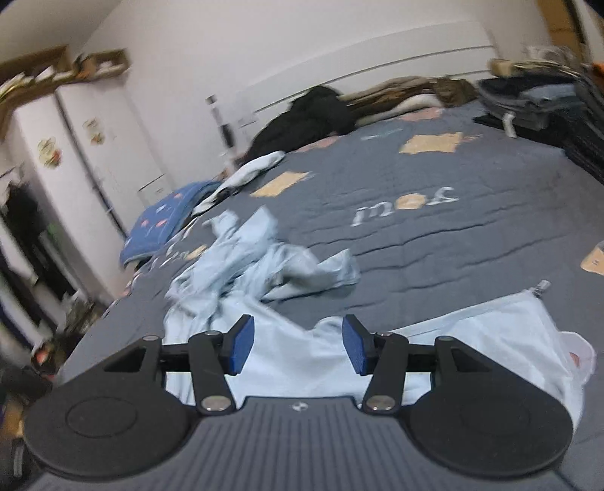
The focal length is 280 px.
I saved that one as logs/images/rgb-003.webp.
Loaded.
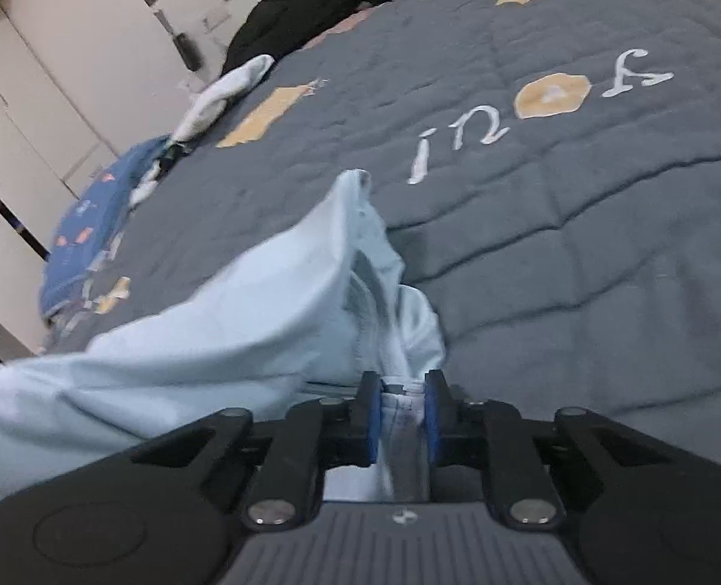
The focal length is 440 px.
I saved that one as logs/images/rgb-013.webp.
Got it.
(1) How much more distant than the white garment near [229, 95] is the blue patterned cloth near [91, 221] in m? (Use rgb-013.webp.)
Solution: 0.157 m
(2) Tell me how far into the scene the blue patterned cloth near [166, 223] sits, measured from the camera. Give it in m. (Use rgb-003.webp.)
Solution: 1.165 m
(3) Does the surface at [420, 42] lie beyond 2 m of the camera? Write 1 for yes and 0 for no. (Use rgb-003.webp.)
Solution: 0
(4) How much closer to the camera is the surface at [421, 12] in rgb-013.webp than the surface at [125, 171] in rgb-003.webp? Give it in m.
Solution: 1.281 m
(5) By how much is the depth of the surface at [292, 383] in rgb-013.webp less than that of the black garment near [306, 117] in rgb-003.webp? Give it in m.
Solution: 1.274 m
